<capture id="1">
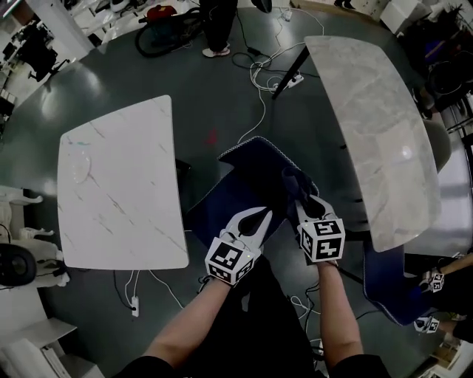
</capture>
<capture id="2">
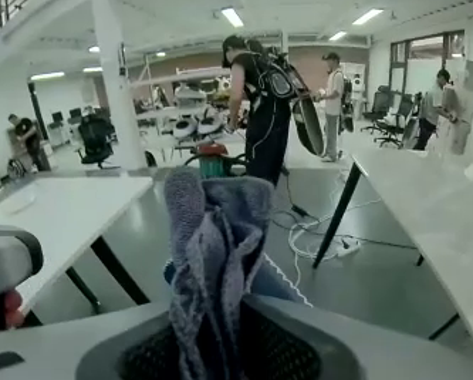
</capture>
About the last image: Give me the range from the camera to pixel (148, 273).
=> 1.34 m
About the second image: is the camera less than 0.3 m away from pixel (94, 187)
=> No
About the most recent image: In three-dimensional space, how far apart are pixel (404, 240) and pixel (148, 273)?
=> 1.85 m
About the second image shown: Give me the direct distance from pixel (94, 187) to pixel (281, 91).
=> 1.23 m
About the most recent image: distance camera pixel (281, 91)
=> 1.35 m
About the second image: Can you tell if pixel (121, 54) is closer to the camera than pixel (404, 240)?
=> No
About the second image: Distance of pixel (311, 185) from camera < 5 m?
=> Yes
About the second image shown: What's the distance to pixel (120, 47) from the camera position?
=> 2.23 m
